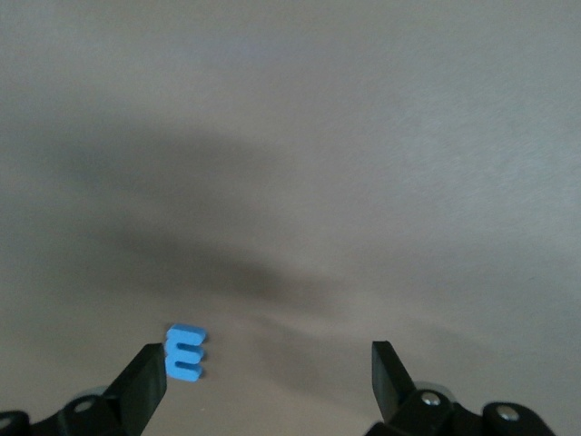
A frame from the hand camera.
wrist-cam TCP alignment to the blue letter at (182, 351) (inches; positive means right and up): -2.4, -1.4
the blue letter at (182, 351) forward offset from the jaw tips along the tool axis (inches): 2.5
